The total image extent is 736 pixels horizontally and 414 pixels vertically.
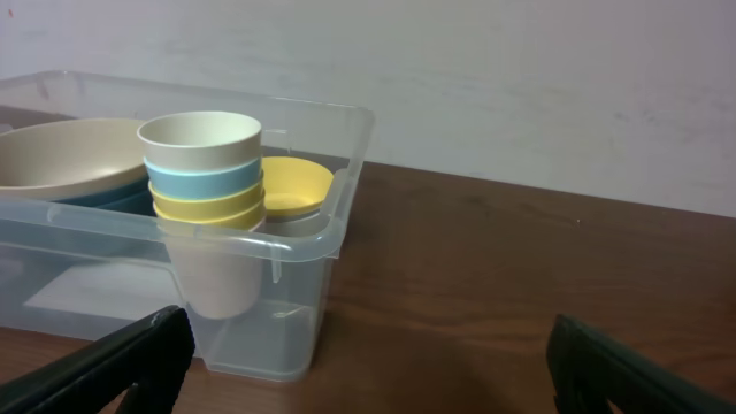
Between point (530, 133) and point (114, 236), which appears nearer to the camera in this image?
point (114, 236)

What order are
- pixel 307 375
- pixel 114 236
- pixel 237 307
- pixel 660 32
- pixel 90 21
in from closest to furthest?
1. pixel 114 236
2. pixel 237 307
3. pixel 307 375
4. pixel 660 32
5. pixel 90 21

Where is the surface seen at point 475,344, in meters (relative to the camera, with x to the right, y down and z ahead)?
(0.092, 0.116, 0.309)

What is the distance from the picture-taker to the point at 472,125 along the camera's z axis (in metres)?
0.563

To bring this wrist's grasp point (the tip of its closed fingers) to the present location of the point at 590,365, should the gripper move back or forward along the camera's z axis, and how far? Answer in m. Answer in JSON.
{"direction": "back", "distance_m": 0.019}

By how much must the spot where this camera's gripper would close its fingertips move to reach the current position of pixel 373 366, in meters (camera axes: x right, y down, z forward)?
(0.007, 0.088, 0.188)

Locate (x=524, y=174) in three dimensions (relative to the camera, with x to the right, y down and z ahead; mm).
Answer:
(252, -49, 585)

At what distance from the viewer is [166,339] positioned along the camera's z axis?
8.5 cm

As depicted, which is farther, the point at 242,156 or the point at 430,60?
the point at 430,60

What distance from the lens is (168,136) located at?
0.805 ft

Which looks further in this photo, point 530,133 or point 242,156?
point 530,133

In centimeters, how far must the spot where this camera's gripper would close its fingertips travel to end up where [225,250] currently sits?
11.3

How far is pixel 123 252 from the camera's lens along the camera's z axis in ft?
0.673

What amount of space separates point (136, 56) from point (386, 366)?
632 millimetres

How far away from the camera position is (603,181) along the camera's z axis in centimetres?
56.7

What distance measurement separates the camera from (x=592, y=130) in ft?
1.757

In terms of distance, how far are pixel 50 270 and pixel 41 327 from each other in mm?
73

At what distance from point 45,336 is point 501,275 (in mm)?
401

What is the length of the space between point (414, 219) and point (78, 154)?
383 mm

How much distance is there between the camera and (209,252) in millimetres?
197

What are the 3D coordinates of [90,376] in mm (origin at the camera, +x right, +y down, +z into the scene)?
(-49, 30, 66)

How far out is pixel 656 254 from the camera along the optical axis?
453 millimetres

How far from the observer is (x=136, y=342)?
7.7cm

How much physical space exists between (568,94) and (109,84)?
0.589 metres

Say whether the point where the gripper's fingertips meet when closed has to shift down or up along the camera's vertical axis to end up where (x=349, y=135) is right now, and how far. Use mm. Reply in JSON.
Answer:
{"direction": "up", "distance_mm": 114}

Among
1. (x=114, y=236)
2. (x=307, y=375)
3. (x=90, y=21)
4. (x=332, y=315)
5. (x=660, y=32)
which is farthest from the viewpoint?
(x=90, y=21)

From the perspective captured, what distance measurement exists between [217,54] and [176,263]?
1.587ft
